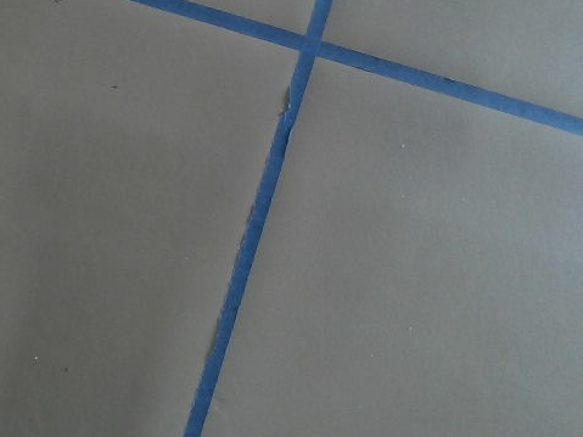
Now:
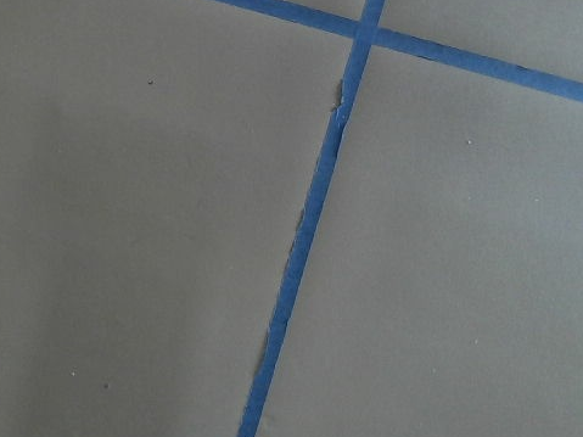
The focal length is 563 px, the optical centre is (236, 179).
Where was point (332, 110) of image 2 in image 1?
[280, 114]
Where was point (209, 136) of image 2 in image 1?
[168, 137]
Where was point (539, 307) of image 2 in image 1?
[467, 296]
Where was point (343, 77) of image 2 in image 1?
[290, 85]
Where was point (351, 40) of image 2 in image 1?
[297, 52]
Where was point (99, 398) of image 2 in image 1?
[58, 381]
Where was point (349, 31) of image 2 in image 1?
[296, 43]
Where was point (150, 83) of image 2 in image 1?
[114, 87]
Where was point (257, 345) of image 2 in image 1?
[209, 330]
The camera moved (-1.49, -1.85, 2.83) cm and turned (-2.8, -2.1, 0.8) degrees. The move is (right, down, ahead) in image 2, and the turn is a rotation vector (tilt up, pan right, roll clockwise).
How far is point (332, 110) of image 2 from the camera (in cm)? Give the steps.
Same point in image 1: (280, 114)
Lens distortion: small
Without the rotation = (280, 114) rotated by (2.8, 2.1, -0.8) degrees = (300, 85)
Shift in x = 300 - 332 = -32 px
Pixels from centre = 300 - 236 = 64 px
Depth = (focal length × move right - pixels from centre × move ahead) / shift = (563 × (-1.49) - 64 × 2.83) / (-32) = (-838.87 - 181.12) / (-32) = -1019.99 / (-32) = 31.9 cm
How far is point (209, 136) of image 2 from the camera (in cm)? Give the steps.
Same point in image 1: (168, 137)
Lens distortion: small
Without the rotation = (168, 137) rotated by (2.8, 2.1, -0.8) degrees = (188, 110)
Shift in y = 110 - 136 = -26 px
Pixels from centre = 110 - 179 = -69 px
Depth = (focal length × move down - pixels from centre × move ahead) / shift = (563 × (-1.85) - (-69) × 2.83) / (-26) = (-1041.55 - (-195.27)) / (-26) = -846.28 / (-26) = 32.5 cm
